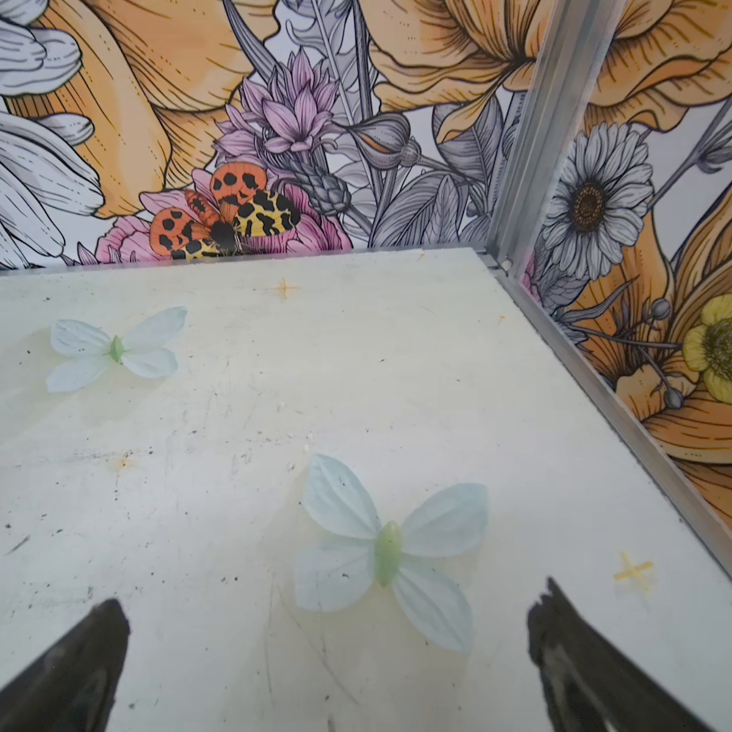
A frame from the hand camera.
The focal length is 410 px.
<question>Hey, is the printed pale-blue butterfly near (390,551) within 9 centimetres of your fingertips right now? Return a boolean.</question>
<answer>False</answer>
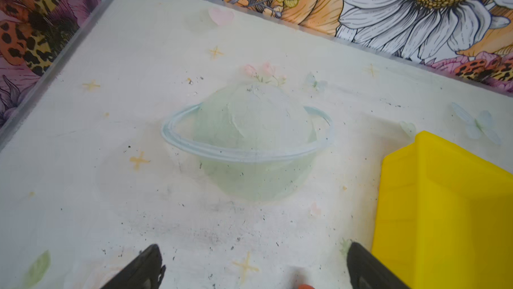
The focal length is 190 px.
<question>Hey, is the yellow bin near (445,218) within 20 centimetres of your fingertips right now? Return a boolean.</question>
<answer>False</answer>
